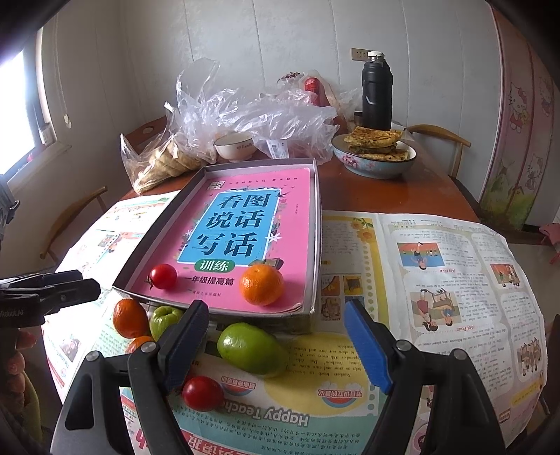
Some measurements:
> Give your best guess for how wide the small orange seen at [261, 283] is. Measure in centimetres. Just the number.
3.8
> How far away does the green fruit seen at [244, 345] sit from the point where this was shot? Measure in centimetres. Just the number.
13.7
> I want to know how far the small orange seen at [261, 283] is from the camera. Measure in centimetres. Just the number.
17.6
